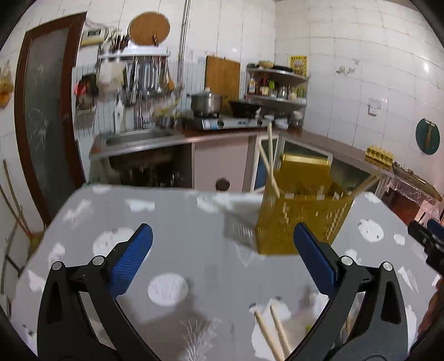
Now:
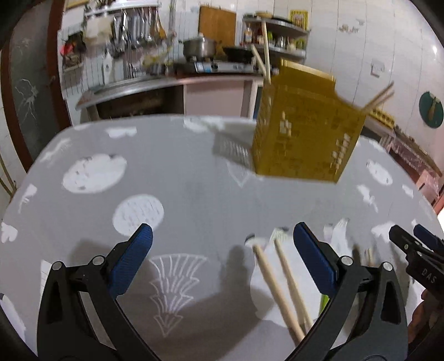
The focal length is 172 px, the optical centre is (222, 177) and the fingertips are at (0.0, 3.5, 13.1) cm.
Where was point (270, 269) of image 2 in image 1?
[267, 327]
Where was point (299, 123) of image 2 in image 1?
[294, 219]
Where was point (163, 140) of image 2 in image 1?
[181, 220]
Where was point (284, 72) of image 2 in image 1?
[284, 166]
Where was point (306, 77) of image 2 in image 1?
[302, 167]
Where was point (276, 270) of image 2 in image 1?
[271, 328]
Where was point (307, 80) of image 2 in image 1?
[303, 170]
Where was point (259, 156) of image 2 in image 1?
[261, 238]
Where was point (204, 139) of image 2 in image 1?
[215, 221]
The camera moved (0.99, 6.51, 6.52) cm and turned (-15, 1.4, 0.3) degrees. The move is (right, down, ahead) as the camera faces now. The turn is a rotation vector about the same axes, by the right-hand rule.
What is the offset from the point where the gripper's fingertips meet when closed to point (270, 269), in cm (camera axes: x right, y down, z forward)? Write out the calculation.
In image 1: (267, 327)
Lens distortion: too large to triangulate
Depth ≈ 14.2 cm
Right of the camera ≈ 4.6 cm
Down from the camera ≈ 8.8 cm
From the fingertips = (right, down, depth) - fingertips = (4.6, 8.8, 14.2) - (0.0, 3.5, 13.1) = (4.6, 5.3, 1.1) cm
Would the fingertips close on that exact spot? no
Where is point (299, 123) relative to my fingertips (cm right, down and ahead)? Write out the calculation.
In image 1: (294, 219)
Lens distortion: too large to triangulate
Depth ≈ 19.2 cm
Right of the camera ≈ 9.6 cm
Down from the camera ≈ -6.6 cm
From the fingertips = (right, down, depth) - fingertips = (9.6, -6.6, 19.2) - (0.0, 3.5, 13.1) = (9.6, -10.1, 6.1) cm
Would the fingertips close on that exact spot? no
